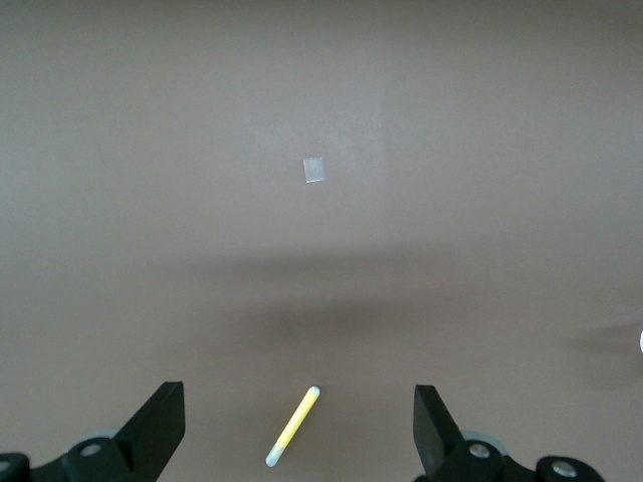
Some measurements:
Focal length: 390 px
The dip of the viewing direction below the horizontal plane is 83 deg.
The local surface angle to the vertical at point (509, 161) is 90 deg.
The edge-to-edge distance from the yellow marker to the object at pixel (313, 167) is 28 centimetres.
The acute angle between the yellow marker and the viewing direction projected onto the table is 27 deg.
